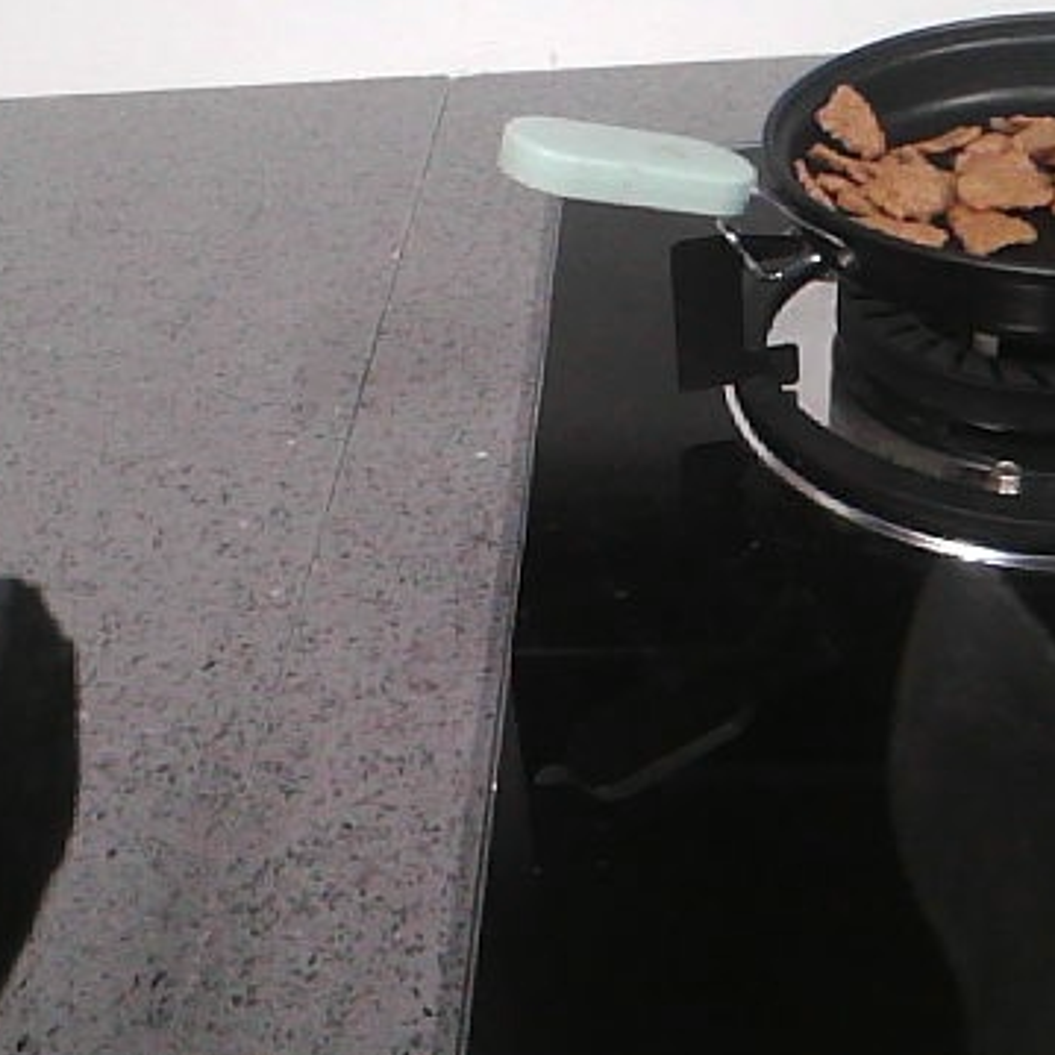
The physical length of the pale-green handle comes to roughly 0.063 meters.
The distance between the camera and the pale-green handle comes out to 0.333 meters.
